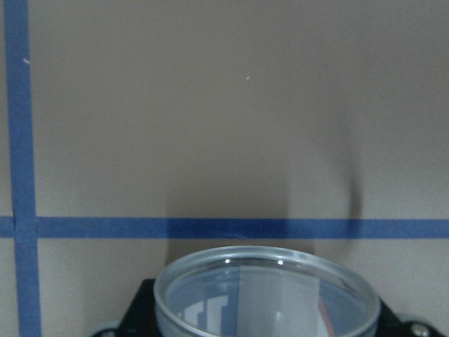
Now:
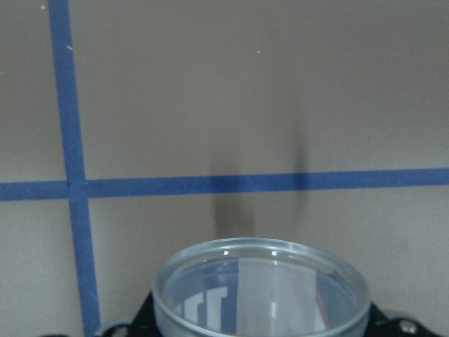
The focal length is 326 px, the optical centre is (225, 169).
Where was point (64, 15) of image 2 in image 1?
[22, 24]
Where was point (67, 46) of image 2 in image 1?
[24, 59]
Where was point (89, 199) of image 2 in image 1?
[39, 239]
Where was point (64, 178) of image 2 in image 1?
[10, 214]
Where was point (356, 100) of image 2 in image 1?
[356, 139]
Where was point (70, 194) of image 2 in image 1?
[16, 232]
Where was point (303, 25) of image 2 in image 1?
[299, 51]
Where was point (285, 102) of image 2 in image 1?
[275, 137]
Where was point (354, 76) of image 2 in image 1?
[354, 112]
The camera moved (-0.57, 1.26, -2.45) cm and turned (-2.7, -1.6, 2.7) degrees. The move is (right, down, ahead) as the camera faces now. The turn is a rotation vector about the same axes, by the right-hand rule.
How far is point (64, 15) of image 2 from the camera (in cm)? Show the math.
In image 1: (22, 24)
Lens distortion: small
Corrected for the turn = (22, 24) rotated by (2.7, 1.6, -2.7) degrees = (23, 18)
Parallax in x = 23 - 64 = -41 px
Pixels from centre = 23 - 225 = -202 px
Depth = (focal length * move right - pixels from centre * move ahead) / parallax = (326 * (-0.57) - (-202) * (-2.45)) / (-41) = (-185.82 - 494.9) / (-41) = -680.72 / (-41) = 16.6 cm
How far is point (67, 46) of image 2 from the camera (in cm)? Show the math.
In image 1: (24, 59)
Lens distortion: small
Corrected for the turn = (24, 59) rotated by (2.7, 1.6, -2.7) degrees = (28, 53)
Parallax in x = 28 - 67 = -39 px
Pixels from centre = 28 - 225 = -197 px
Depth = (focal length * move right - pixels from centre * move ahead) / parallax = (326 * (-0.57) - (-197) * (-2.45)) / (-39) = (-185.82 - 482.65) / (-39) = -668.47 / (-39) = 17.1 cm
